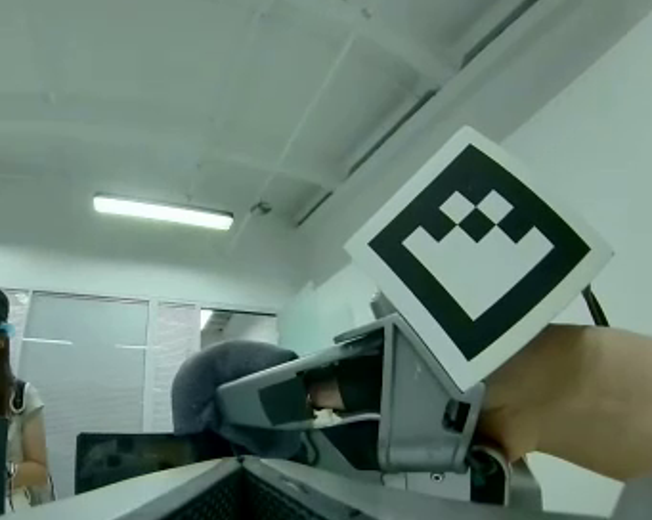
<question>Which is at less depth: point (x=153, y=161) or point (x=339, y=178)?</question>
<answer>point (x=153, y=161)</answer>
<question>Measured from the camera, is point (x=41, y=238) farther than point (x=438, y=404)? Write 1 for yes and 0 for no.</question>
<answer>1</answer>
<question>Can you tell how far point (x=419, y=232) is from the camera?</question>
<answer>0.10 m</answer>
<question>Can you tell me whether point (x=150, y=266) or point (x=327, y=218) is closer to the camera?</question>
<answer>point (x=150, y=266)</answer>
